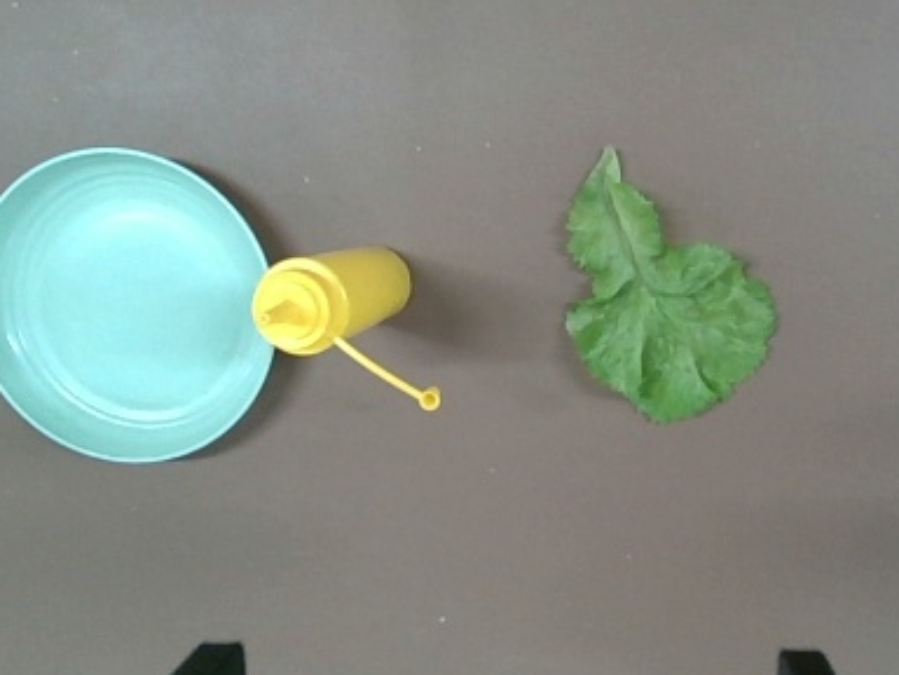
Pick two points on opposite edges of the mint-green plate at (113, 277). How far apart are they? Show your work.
Real size ≈ 19.7 cm
Edges: (119, 148), (119, 460)
Apparent size = 460 - 148 = 312 px
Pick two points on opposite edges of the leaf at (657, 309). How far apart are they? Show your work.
Real size ≈ 14.1 cm
Edges: (570, 232), (738, 381)
Apparent size = √((738 - 570)² + (381 - 232)²) = 225 px
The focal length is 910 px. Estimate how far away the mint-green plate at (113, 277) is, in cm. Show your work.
Depth = focal length × real size / apparent size = 910 × 19.7 / 312 = 57.5 cm
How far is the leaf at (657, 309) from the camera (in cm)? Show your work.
Depth = focal length × real size / apparent size = 910 × 14.1 / 225 = 57.0 cm
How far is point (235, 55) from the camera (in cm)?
55.9
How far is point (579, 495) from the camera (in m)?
0.594
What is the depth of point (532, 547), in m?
0.601
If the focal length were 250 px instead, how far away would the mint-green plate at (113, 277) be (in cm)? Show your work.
Depth = focal length × real size / apparent size = 250 × 19.7 / 312 = 15.8 cm
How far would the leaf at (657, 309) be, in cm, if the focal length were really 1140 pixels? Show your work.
Depth = focal length × real size / apparent size = 1140 × 14.1 / 225 = 71.4 cm
